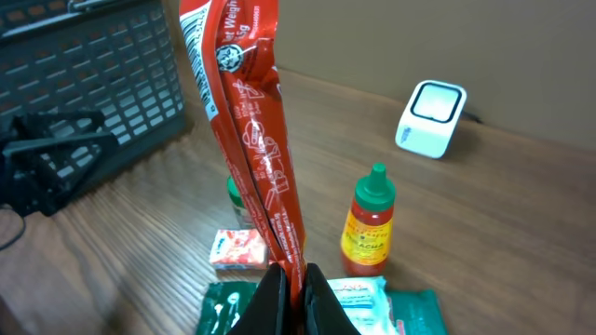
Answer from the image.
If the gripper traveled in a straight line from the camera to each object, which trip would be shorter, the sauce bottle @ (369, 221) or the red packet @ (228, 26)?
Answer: The red packet
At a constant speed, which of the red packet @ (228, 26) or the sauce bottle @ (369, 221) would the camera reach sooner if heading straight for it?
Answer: The red packet
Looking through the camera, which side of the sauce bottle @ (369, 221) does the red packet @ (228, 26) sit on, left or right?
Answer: Left
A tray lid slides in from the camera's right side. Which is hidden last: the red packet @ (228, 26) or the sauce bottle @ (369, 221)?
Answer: The red packet
